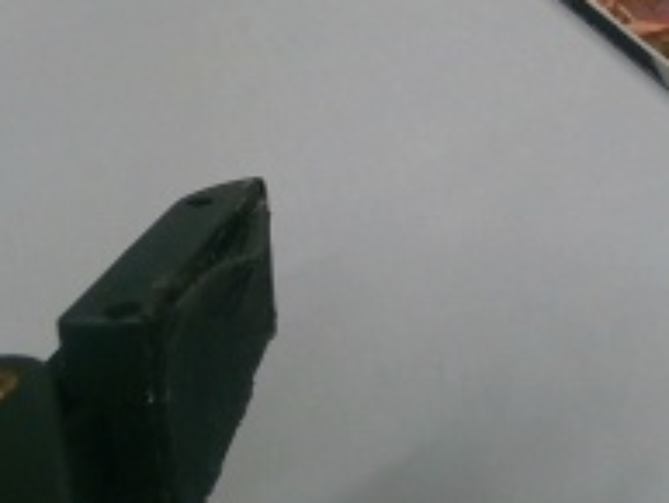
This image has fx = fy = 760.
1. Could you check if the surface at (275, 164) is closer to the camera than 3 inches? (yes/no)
no
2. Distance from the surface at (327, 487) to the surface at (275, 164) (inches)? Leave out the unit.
2.9
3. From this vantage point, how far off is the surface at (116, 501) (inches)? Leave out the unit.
3.1
